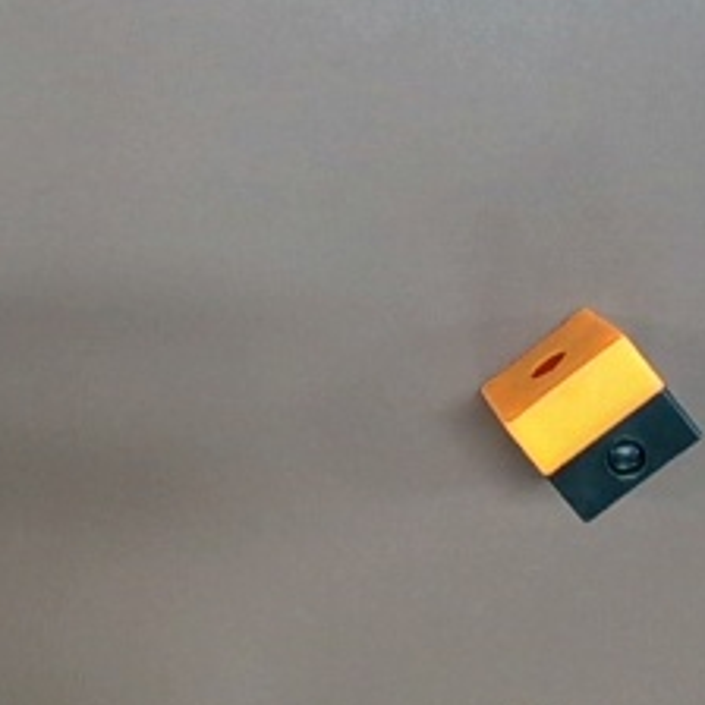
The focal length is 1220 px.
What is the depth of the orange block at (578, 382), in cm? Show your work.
Physical size ≈ 7.2 cm
Opposite edges: (511, 435), (630, 343)
Size in pixels = √((630 − 511)² + (435 − 343)²) = 150 px
Distance = focal length × physical size / size in pixels = 1220 × 7.2 / 150 = 58.6 cm
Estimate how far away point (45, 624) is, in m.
0.69
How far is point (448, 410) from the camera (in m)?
0.66
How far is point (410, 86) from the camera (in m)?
0.63
